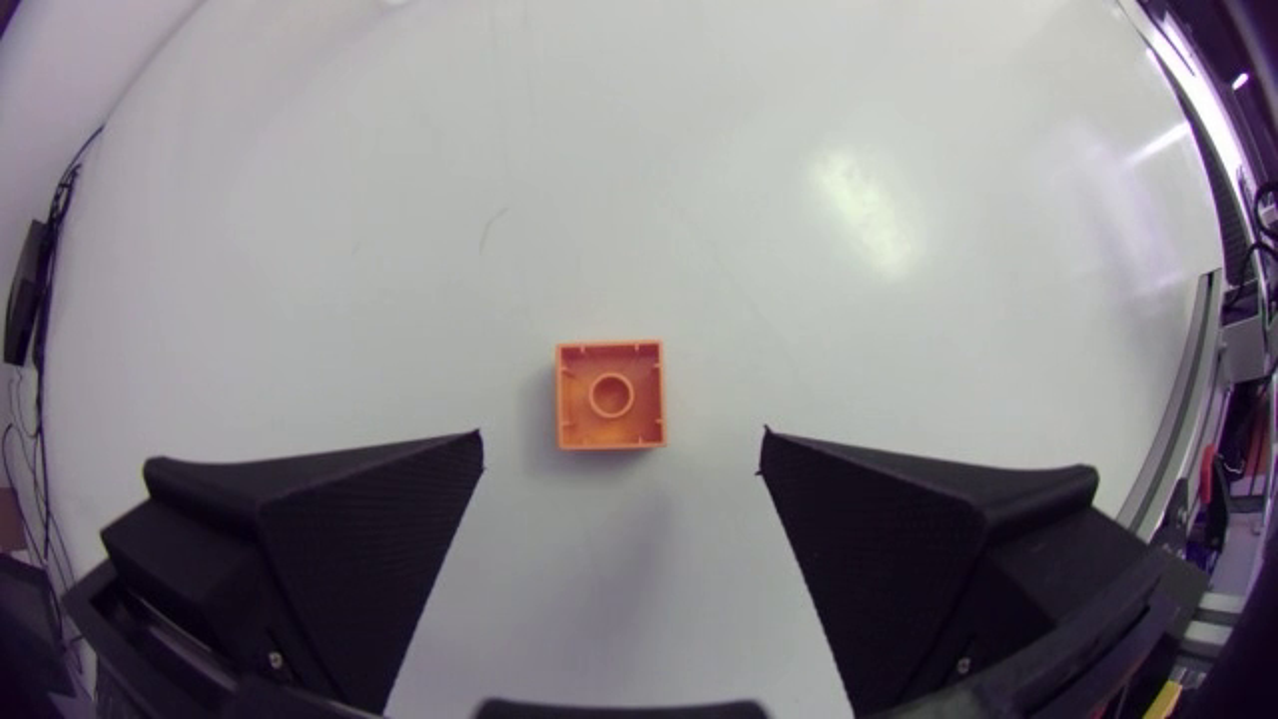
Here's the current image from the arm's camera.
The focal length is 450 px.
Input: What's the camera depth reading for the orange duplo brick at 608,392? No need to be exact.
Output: 5 inches
